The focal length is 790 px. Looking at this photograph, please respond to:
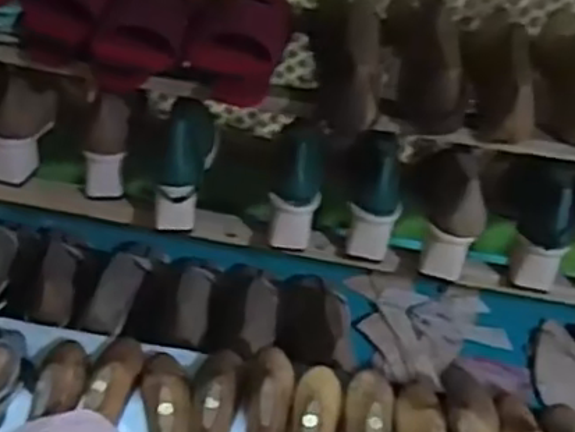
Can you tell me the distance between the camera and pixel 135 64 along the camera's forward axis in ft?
2.489

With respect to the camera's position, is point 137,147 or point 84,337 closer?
point 84,337

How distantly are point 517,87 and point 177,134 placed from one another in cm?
35.1

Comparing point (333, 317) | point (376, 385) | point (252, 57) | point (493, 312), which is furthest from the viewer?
point (493, 312)

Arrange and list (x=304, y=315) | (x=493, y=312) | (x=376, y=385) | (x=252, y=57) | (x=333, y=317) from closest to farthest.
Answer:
(x=252, y=57), (x=376, y=385), (x=333, y=317), (x=304, y=315), (x=493, y=312)

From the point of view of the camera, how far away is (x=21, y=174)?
94.2cm

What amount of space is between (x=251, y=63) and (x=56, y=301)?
472 millimetres

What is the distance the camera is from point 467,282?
955 millimetres

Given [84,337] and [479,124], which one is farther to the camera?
[84,337]

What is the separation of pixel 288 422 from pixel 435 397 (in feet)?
0.573

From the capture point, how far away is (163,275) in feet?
3.646

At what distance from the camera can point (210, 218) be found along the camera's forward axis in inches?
37.38

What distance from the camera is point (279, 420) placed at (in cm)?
83.8

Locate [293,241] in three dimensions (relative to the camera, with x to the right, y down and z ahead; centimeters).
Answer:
(0.6, 2.9, 90.5)

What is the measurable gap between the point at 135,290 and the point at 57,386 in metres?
0.278

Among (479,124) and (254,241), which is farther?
(254,241)

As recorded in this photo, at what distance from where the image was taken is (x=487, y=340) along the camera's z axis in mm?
1203

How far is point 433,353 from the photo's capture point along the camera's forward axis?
1.158m

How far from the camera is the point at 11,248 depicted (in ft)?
3.583

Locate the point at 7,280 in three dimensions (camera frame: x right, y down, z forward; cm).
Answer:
(-39.7, 9.2, 109.5)

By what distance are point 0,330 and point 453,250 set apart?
0.505 meters

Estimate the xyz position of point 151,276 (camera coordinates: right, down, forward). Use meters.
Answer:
(-0.198, 0.087, 1.129)

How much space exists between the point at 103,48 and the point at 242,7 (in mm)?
160
